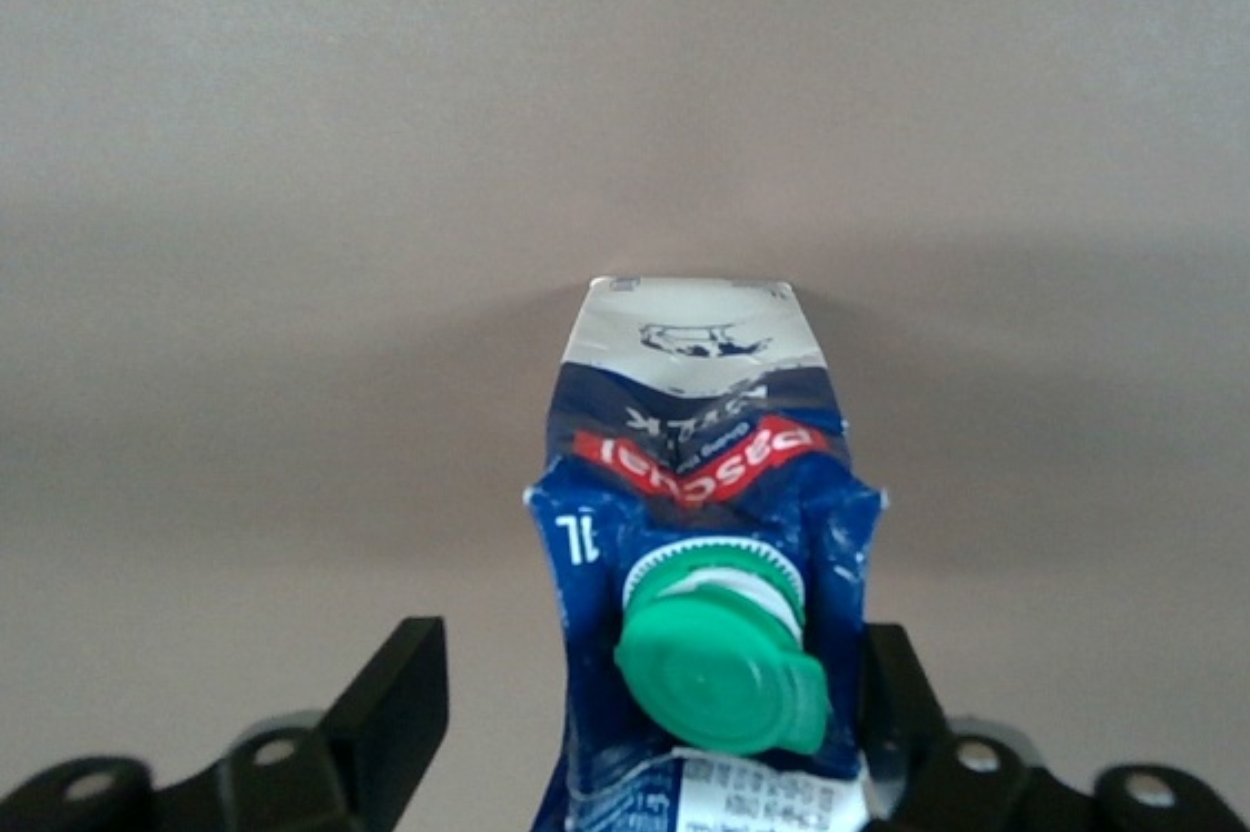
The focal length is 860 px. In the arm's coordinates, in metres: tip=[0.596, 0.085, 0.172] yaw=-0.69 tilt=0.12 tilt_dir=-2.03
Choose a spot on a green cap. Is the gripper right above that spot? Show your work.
Green cap: pixel (717, 670)
Where the gripper would land: (661, 657)
Gap right in the image ≈ 0.010 m
Gap up in the image ≈ 0.016 m
Image right, in the arm's axes = (cos(yaw), sin(yaw)) = (cos(-0.69), sin(-0.69)) = (0.771, -0.637)
Image up, in the arm's axes = (-sin(yaw), cos(yaw)) = (0.637, 0.771)
Move = gap right * image right + gap up * image up = 0.010 * (0.771, -0.637) + 0.016 * (0.637, 0.771) = (0.018, 0.006) m
New position = tip + move = (0.596, 0.085) + (0.018, 0.006) = (0.614, 0.091) m
Length of the move = sqrt(0.018^2 + 0.006^2) = 0.019 m
Lined up (within 0.02 m)? 0.019 < 0.02, so yes
